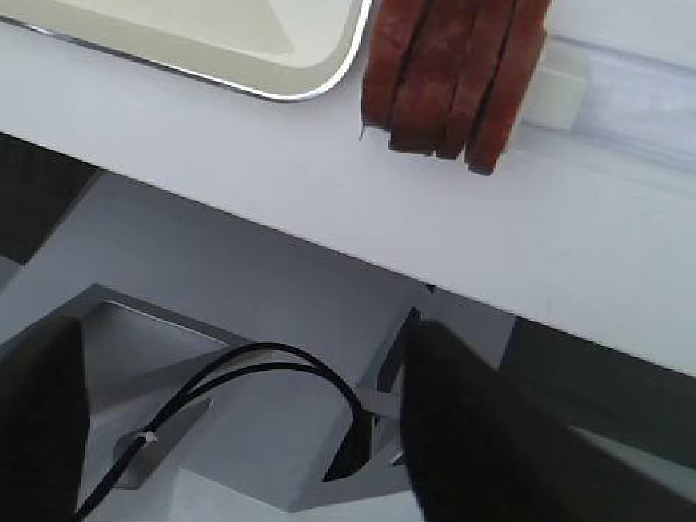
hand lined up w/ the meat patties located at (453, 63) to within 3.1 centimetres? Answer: No.
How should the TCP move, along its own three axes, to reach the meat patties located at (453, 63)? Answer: Right: 6.4 centimetres, up: 2.6 centimetres, forward: 11.7 centimetres.
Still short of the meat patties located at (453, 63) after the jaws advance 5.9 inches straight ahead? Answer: No.
